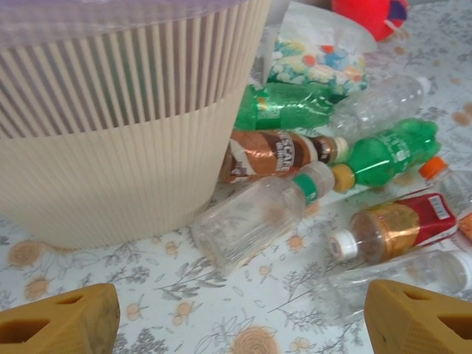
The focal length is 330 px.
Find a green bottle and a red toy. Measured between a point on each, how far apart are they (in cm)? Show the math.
Green bottle: pixel (379, 156), depth ≈ 37.3 cm
Red toy: pixel (372, 2), depth ≈ 48.9 cm
Offset in the image plane ≈ 24.4 cm
Depth offset = 48.9 - 37.3 = 11.6 cm
Distance = √(offset in the image plane² + depth offset²) = √(24.4² + 11.6²) = 27.0 cm
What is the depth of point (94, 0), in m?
0.107
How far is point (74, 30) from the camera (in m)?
0.113
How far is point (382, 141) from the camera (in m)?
0.377
